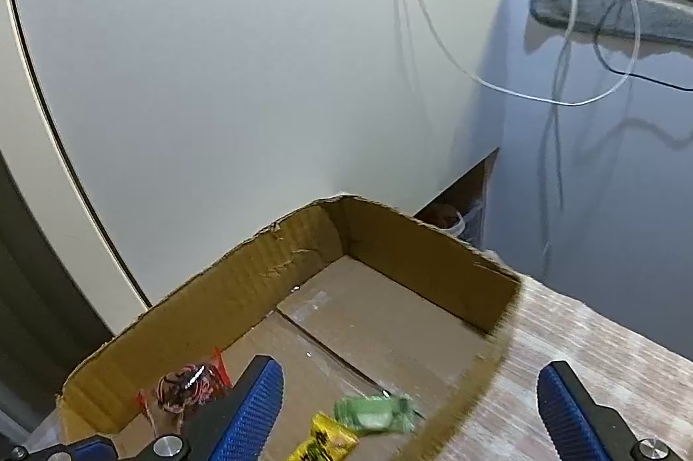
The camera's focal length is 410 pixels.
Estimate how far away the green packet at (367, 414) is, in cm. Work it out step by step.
Real size ≈ 4.8 cm
Edge pixels: (333, 415), (415, 413)
Size in pixels = sqrt((415 - 333)^2 + (415 - 413)^2) = 82 px
Depth = focal length * real size / size in pixels = 410 * 4.8 / 82 = 24.0 cm
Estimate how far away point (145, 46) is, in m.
0.214
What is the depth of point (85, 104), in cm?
19.6
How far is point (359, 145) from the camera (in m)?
0.441
